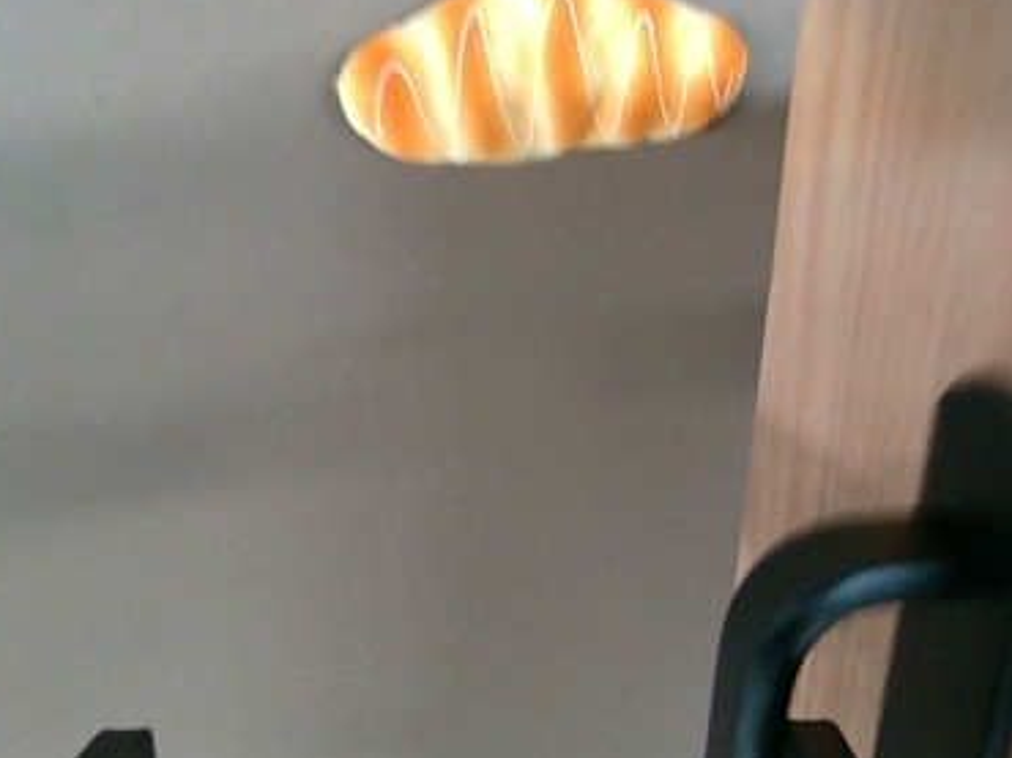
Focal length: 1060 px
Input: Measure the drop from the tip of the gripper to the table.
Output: The tips are 237 mm up.
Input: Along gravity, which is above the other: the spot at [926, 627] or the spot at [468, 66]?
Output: The spot at [926, 627] is higher.
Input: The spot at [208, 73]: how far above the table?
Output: Its height is 0 mm.
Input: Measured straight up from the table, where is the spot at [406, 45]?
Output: Its height is 28 mm.
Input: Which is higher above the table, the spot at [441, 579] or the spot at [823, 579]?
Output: The spot at [823, 579] is higher.
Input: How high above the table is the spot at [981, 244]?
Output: Its height is 232 mm.
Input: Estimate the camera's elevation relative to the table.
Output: It's 373 mm up.
